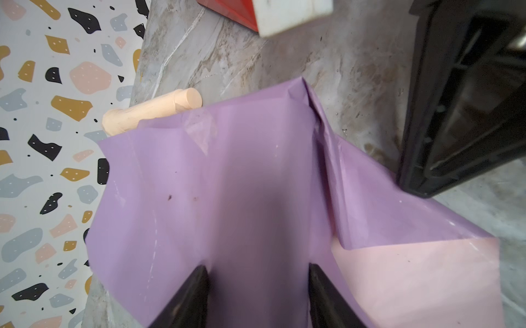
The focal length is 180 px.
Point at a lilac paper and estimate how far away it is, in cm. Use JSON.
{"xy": [234, 179], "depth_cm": 8.8}
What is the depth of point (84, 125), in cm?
37.1
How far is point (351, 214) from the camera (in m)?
0.120
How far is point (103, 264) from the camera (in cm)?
12.9
